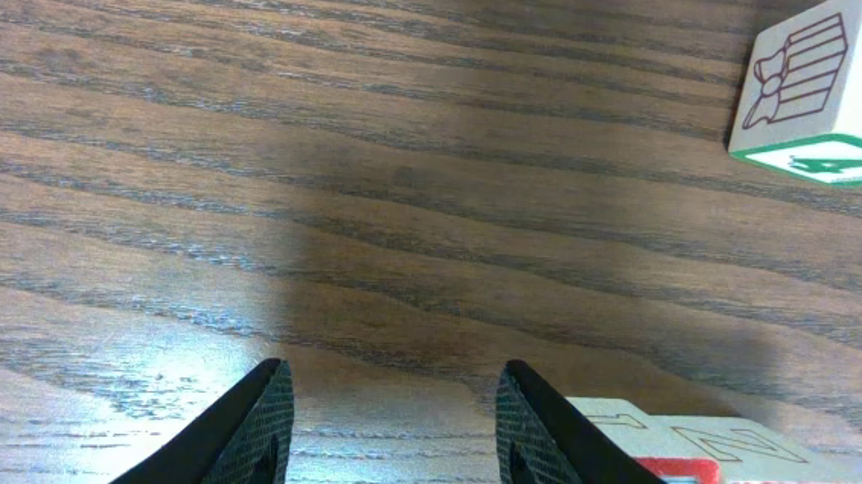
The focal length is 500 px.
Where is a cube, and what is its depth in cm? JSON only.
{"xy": [804, 117], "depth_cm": 9.9}
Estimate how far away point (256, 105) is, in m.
0.11
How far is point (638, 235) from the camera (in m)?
0.12
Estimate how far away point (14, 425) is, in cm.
10.7
